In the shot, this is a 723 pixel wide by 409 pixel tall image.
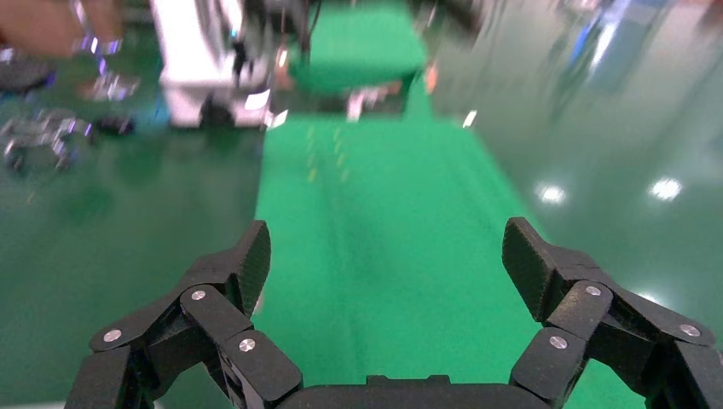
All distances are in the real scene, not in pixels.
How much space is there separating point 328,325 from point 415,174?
0.444 metres

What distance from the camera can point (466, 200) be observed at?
826mm

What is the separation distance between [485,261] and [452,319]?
0.152 metres

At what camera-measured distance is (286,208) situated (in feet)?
2.583

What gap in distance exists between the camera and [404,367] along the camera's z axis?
541 millimetres

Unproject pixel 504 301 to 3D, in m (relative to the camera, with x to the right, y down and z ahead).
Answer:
(0.240, 0.158, 0.633)

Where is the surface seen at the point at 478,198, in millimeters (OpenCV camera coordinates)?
(256, -22, 830)

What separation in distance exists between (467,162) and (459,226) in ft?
0.775

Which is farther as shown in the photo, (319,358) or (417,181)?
(417,181)

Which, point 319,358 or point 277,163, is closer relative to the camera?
point 319,358

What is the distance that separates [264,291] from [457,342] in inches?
12.75

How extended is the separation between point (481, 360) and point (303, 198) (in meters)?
0.475

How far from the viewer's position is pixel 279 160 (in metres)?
0.915

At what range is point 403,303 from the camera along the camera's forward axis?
0.623 meters

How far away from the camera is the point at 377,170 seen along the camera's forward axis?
2.938ft

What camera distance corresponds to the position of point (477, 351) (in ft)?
1.847

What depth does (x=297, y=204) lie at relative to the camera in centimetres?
79.5

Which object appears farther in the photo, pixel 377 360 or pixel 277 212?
pixel 277 212

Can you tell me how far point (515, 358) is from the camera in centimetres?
55.6

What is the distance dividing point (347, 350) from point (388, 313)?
0.304 ft

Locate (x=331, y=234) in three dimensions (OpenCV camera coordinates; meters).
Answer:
(-0.065, 0.051, 0.736)
